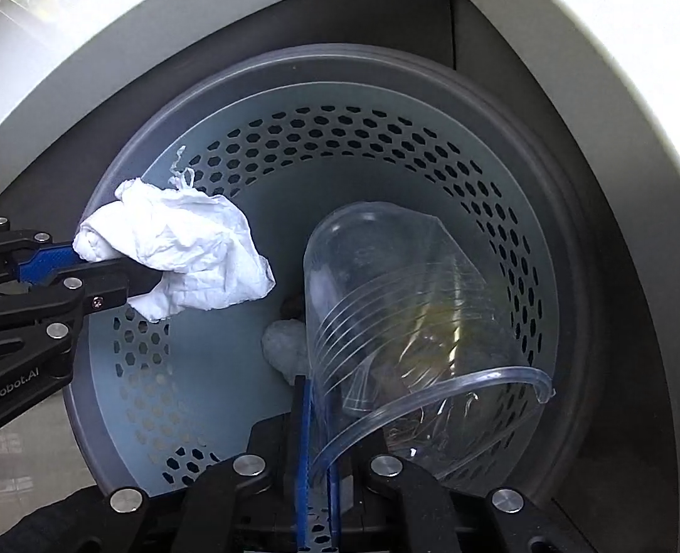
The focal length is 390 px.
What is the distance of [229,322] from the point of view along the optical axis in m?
0.290

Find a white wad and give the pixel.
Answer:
(284, 344)

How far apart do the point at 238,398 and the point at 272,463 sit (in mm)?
213

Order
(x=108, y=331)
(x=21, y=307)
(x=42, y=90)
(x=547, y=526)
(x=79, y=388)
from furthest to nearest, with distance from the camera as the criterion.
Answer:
(x=108, y=331), (x=79, y=388), (x=42, y=90), (x=21, y=307), (x=547, y=526)

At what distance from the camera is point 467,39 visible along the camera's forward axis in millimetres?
158

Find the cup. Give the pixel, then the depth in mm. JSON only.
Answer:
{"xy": [406, 300], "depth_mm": 111}

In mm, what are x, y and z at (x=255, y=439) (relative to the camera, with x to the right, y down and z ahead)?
(-21, 40, 88)

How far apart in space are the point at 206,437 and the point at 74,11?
279 millimetres

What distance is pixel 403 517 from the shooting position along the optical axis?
6.1 cm

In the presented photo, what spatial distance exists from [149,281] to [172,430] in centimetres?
11.7

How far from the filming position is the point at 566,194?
120 mm

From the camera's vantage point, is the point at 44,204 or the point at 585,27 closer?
the point at 585,27

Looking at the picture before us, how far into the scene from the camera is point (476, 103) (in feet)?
0.450

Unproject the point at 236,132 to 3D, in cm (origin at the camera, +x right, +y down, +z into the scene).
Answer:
(-5.3, -7.6, 18.8)

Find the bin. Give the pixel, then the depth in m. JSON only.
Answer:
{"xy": [123, 375], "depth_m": 0.191}

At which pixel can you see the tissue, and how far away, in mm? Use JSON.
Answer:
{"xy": [185, 249], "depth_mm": 133}

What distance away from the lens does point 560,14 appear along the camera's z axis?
0.080 metres

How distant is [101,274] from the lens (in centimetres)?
12.3

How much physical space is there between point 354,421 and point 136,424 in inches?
6.13

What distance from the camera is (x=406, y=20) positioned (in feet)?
0.509
